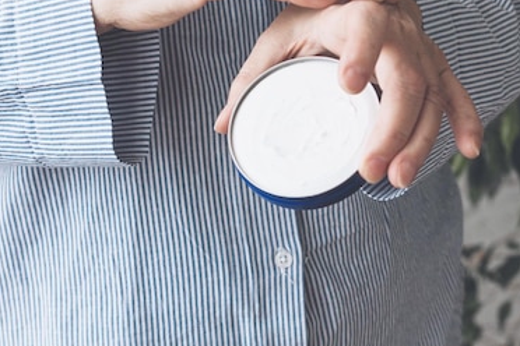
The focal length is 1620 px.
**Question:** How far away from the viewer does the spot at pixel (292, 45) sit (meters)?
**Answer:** 1.030 meters

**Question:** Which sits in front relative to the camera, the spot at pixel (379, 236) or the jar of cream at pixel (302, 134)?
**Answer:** the jar of cream at pixel (302, 134)

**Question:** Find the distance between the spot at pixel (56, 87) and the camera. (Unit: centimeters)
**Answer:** 103.1 centimeters

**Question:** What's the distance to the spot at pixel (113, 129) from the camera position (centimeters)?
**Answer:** 106.3 centimeters

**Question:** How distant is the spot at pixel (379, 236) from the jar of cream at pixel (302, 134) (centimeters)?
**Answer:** 21.9 centimeters

